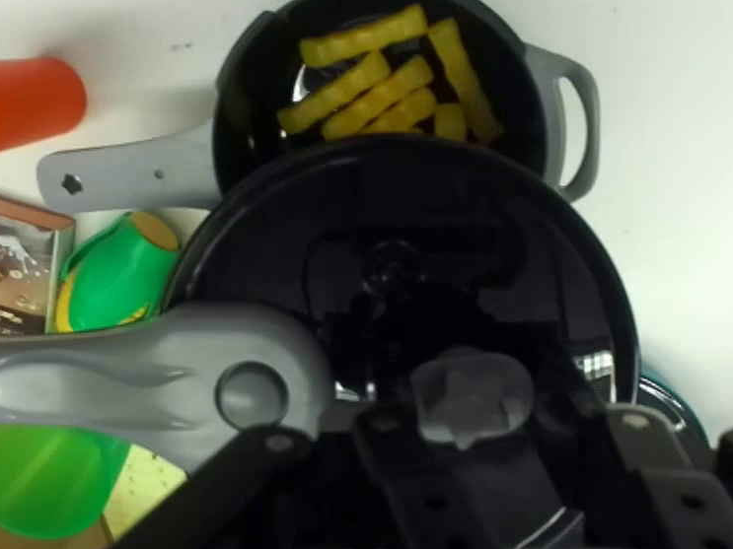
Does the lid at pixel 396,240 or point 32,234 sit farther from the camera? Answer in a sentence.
Between the lid at pixel 396,240 and point 32,234, the one lying at greater depth is point 32,234.

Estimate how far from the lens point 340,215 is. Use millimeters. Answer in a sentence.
Measured from the camera, point 340,215 is 183 mm away.

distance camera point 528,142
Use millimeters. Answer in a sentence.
From where the picture was taken, point 528,142 is about 257 mm away.

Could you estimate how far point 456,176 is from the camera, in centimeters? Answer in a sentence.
The distance between the lens and point 456,176 is 18.1 cm.

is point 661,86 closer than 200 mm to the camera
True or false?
False.

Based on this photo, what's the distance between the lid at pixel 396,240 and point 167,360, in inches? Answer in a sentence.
The lid at pixel 396,240 and point 167,360 sit about 2.5 in from each other.

